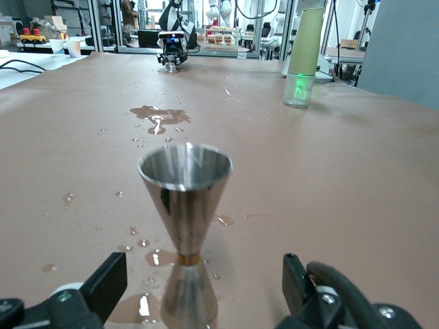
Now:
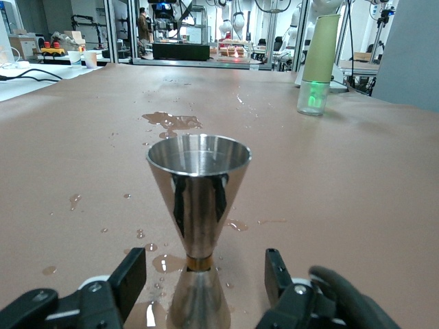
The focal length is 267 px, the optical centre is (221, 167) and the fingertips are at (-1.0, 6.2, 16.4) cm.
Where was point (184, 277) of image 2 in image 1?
[175, 271]
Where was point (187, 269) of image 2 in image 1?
[178, 264]
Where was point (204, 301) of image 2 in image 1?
[193, 293]
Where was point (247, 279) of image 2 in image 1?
[233, 270]
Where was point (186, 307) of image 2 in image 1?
[177, 298]
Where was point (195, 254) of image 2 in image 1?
[184, 252]
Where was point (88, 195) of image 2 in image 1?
[81, 193]
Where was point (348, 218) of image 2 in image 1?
[329, 210]
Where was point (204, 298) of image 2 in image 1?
[194, 290]
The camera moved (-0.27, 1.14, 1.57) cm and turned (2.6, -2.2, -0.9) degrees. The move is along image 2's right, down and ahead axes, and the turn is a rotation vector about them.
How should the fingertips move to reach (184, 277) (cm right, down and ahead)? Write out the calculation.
Same point in image 1: (175, 271)
Lens distortion: small
Corrected for the turn = (175, 271) rotated by (-2.6, 2.2, 0.9) degrees = (183, 284)
Parallax in y = 284 - 277 = 7 px, too small to triangulate
Estimated depth: about 15.4 cm
Right of the camera = (x - centre x) * depth / focal length = (184 - 221) * 15.4 / 267 = -2.1 cm
Down from the camera = (y - centre y) * depth / focal length = (277 - 167) * 15.4 / 267 = 6.3 cm
Offset = (right, down, depth) - fingertips = (-2.1, 6.3, 15.4) - (-1.0, 6.2, 16.4) = (-1.1, 0.1, -1.0) cm
Would closing now pinch that exact spot? yes
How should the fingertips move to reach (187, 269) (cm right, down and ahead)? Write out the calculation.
Same point in image 1: (178, 264)
Lens distortion: small
Corrected for the turn = (178, 264) rotated by (-2.6, 2.2, 0.9) degrees = (186, 277)
Parallax in y = 277 - 269 = 8 px, too small to triangulate
Estimated depth: about 14.4 cm
Right of the camera = (x - centre x) * depth / focal length = (187 - 221) * 14.4 / 267 = -1.8 cm
Down from the camera = (y - centre y) * depth / focal length = (269 - 167) * 14.4 / 267 = 5.5 cm
Offset = (right, down, depth) - fingertips = (-1.8, 5.5, 14.4) - (-1.0, 6.2, 16.4) = (-0.8, -0.7, -2.0) cm
Would closing now pinch that exact spot? yes
